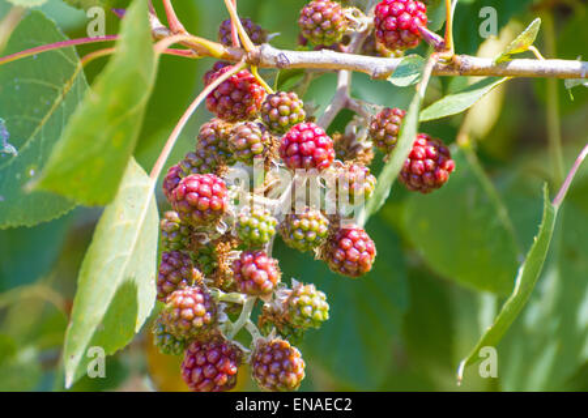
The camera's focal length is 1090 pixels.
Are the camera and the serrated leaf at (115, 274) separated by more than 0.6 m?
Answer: No
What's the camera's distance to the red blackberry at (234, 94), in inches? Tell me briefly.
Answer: The range from the camera to the red blackberry at (234, 94) is 10.5 in.
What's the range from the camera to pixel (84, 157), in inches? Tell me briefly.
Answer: The z-distance from the camera to pixel (84, 157) is 8.3 in.
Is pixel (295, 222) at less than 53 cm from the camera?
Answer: Yes
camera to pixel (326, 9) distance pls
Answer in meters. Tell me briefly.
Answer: Seen from the camera, pixel (326, 9) lies at a depth of 0.276 m.
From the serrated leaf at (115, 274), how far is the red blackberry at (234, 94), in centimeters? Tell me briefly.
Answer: Going straight from the serrated leaf at (115, 274) to the red blackberry at (234, 94) covers 5.5 cm.
